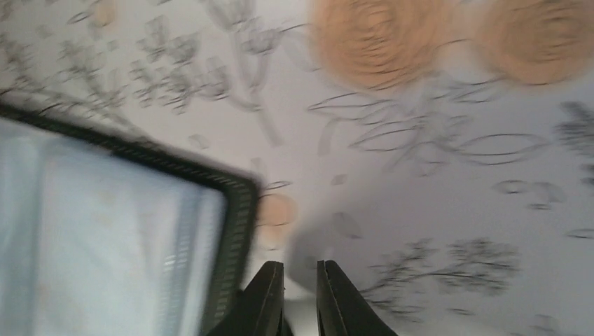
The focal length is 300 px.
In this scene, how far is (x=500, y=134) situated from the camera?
0.265 feet

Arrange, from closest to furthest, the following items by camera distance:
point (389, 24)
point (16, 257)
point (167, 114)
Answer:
point (389, 24) < point (167, 114) < point (16, 257)

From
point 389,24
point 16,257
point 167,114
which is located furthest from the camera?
point 16,257

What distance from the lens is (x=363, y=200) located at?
9.3 cm

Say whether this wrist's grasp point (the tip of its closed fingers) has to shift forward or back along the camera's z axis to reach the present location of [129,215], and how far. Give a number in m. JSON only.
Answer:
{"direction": "forward", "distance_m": 0.017}

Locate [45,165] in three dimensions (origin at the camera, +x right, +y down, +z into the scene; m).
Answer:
(-0.101, -0.002, 0.119)

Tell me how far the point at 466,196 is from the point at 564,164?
25 mm

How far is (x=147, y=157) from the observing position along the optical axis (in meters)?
0.109

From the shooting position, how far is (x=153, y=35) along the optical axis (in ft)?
0.336

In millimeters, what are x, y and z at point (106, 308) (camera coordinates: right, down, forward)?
(-80, 58, 125)

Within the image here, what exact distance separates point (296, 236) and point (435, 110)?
5.7 centimetres

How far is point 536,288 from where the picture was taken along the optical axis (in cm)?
8.4

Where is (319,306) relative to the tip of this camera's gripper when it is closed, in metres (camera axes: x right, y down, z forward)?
(0.005, 0.010, 0.001)

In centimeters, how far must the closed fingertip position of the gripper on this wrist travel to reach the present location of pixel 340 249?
1.4

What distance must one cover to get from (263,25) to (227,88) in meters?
0.023

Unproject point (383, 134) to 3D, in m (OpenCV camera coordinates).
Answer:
(0.025, -0.011, 0.088)

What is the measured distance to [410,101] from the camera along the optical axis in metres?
0.085

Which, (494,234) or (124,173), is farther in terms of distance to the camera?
(124,173)

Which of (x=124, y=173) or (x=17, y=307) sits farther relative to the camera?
(x=17, y=307)

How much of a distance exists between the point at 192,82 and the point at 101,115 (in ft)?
0.135

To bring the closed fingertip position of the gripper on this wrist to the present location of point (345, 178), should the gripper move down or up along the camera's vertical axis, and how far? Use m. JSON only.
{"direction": "up", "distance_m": 0.031}

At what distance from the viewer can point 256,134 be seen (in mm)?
98

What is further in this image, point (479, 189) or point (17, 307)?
point (17, 307)

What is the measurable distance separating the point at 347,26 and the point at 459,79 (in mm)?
35

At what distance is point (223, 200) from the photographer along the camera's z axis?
10.2cm

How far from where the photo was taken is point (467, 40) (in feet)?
0.261

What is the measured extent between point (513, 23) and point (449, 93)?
22 mm
